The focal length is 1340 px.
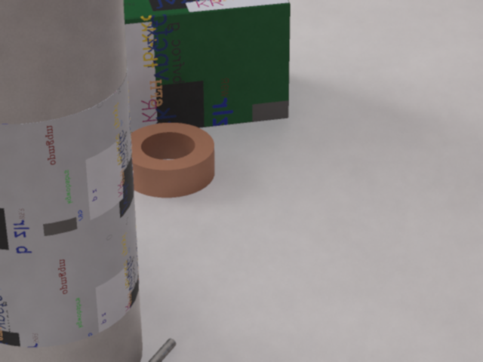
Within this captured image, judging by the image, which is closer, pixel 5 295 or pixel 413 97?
pixel 5 295

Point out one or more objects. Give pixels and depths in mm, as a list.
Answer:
- box [207, 61]: 818 mm

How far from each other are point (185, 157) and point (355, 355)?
0.181 m

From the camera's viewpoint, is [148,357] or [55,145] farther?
[148,357]

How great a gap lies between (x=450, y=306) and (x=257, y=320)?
10.0cm

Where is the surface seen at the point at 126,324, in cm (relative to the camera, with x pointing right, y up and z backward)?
(-5.4, -6.7, -62.2)

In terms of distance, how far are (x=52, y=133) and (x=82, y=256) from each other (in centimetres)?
6.4

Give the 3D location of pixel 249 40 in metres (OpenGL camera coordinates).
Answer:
(0.005, 0.086, -0.817)

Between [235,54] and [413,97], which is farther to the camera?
[413,97]

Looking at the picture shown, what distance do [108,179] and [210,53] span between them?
0.846ft

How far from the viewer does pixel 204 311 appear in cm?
68.4

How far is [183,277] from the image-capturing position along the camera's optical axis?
0.709 m

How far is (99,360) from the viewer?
0.614 metres

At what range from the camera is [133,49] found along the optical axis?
0.803 m

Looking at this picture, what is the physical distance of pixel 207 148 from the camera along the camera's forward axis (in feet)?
2.574

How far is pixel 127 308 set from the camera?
619mm

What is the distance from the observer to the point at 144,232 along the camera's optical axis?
2.443 ft

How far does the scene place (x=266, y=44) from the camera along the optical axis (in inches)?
32.31
